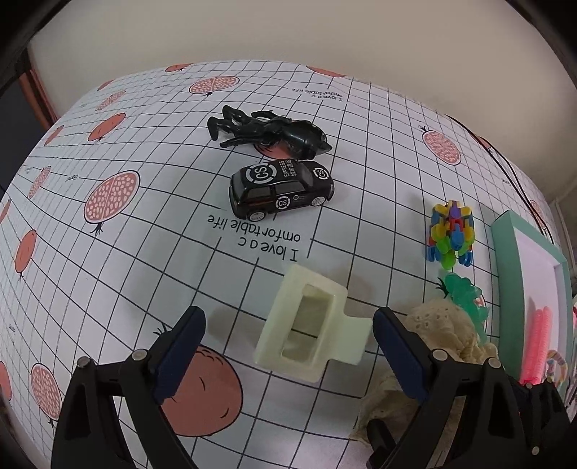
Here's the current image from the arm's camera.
The distance between the lens and point (325, 323) is 10.2 centimetres.
Measured from the camera, point (105, 303) is 11.9 centimetres away.
From the viewpoint of this photo, point (305, 389) is 10.8 centimetres away.
